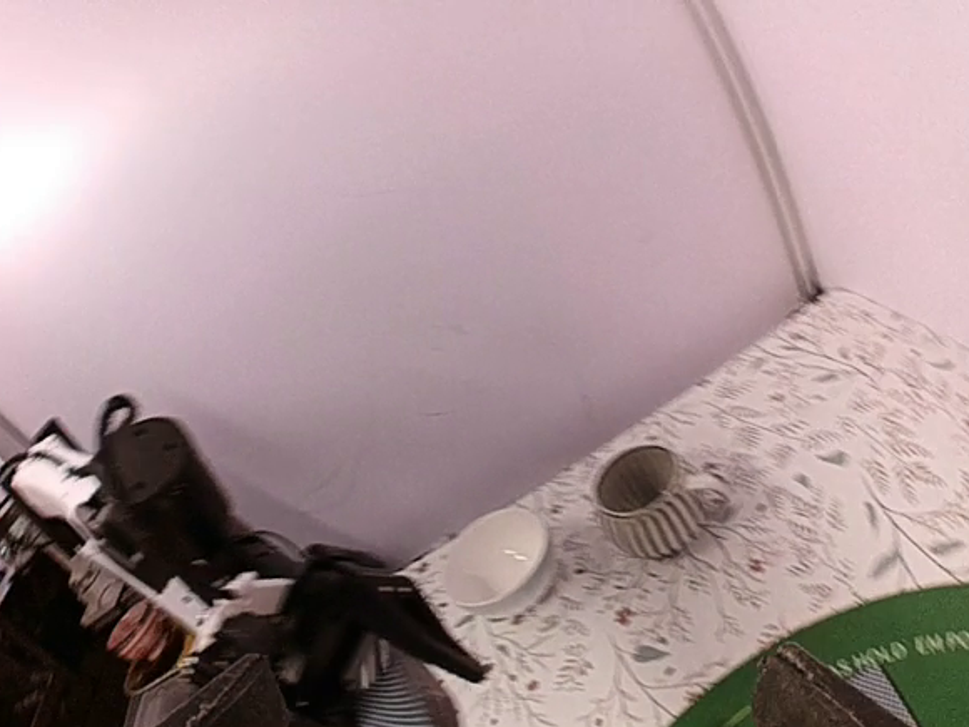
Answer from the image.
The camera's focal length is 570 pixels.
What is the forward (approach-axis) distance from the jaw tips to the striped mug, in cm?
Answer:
31.6 centimetres more.
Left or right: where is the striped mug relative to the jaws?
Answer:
Easy: right.
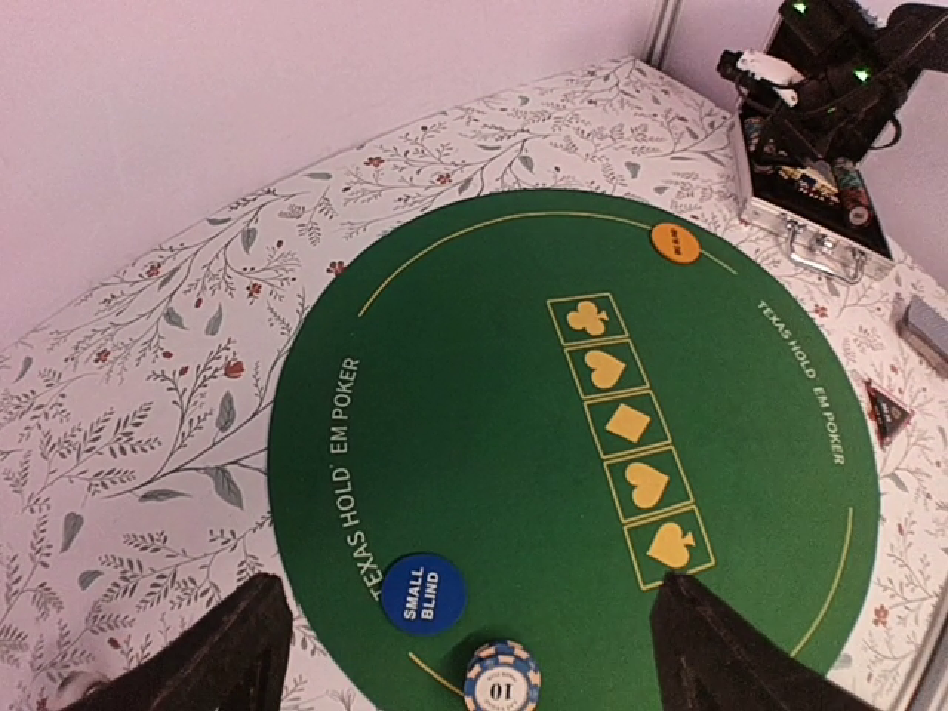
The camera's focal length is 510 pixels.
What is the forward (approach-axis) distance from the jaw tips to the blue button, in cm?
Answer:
12.0 centimetres more.
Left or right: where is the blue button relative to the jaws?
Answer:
Easy: left.
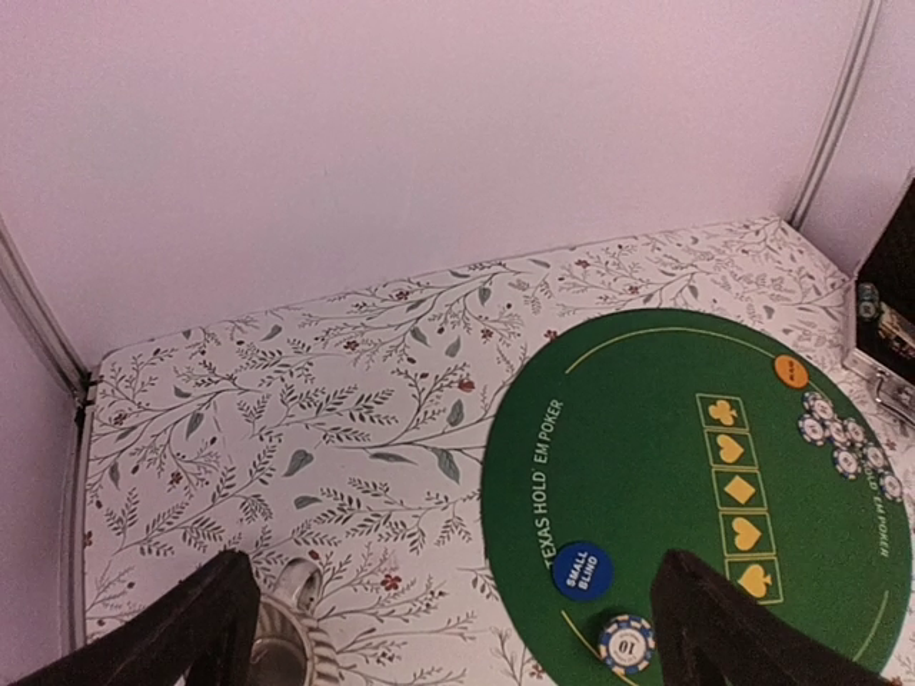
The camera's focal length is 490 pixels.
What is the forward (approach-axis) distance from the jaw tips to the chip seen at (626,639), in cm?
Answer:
10.1 centimetres more.
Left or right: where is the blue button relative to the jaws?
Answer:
Easy: right.
